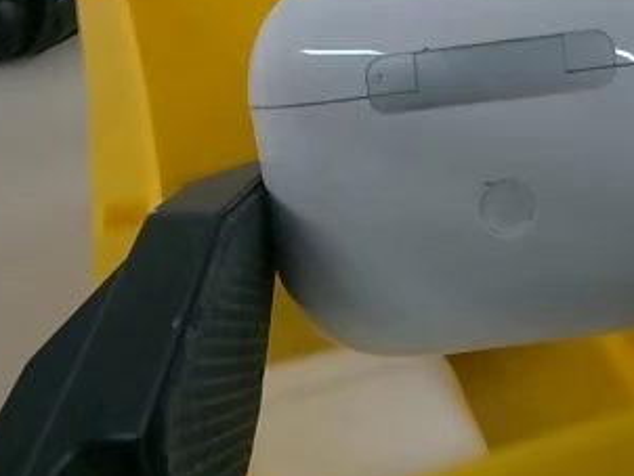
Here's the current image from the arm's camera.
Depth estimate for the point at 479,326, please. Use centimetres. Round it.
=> 9 centimetres
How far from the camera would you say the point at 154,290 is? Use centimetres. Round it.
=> 7 centimetres
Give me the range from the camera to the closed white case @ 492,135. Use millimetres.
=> 85 millimetres
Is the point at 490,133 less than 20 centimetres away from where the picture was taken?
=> Yes
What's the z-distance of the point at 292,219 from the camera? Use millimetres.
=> 94 millimetres
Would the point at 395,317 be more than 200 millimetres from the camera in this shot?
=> No
